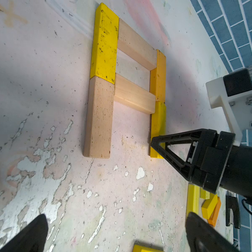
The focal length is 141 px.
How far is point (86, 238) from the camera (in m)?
0.16
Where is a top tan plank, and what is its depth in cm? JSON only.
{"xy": [135, 45], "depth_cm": 21.4}
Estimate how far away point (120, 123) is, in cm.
20.4
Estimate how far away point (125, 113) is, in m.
0.21
